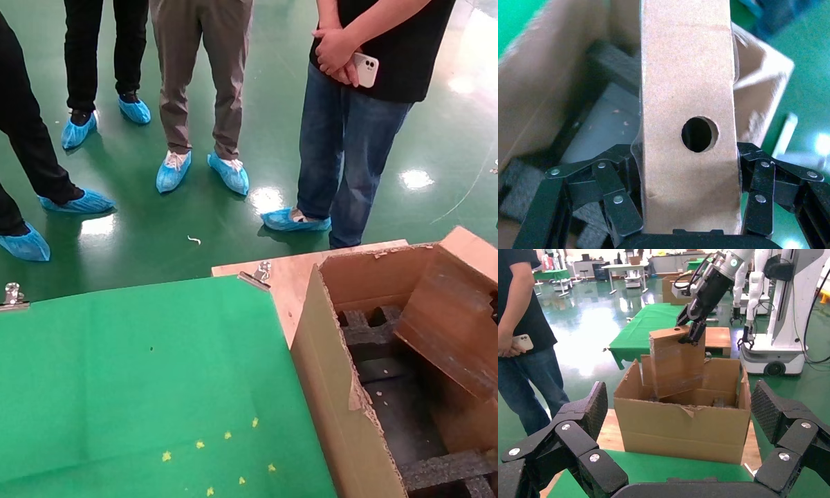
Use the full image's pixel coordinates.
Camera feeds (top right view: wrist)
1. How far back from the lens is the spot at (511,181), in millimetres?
~391 millimetres
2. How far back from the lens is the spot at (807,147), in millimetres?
~605 millimetres
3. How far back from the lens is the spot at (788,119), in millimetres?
~597 millimetres
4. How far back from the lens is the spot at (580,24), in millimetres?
~350 millimetres
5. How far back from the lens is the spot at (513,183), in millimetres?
~393 millimetres
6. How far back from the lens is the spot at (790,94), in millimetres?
~599 millimetres
